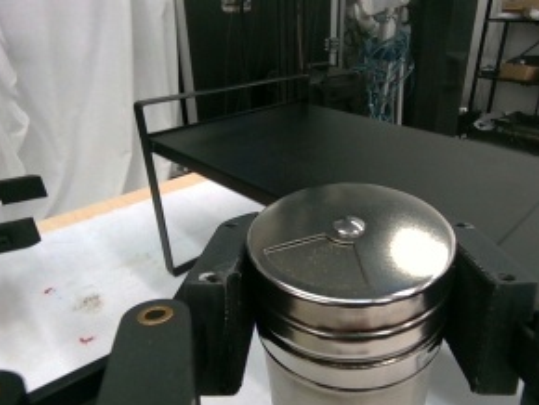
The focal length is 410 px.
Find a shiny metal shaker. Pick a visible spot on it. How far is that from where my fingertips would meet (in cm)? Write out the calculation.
Where the fingertips would meet: pixel (336, 245), depth ≈ 11.2 cm
Shiny metal shaker: pixel (352, 244), depth ≈ 8.1 cm
Ahead = object depth - fingertip depth = 8.1 - 11.2 = -3.1 cm
Right of the fingertips ≈ 0.1 cm
Down from the fingertips ≈ -0.2 cm
Distance = sqrt(ahead^2 + right^2 + down^2) = sqrt((-3.1)^2 + 0.1^2 + (-0.2)^2) = 3.1 cm
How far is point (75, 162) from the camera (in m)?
1.639
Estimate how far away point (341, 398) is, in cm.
7.8
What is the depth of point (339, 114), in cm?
45.2
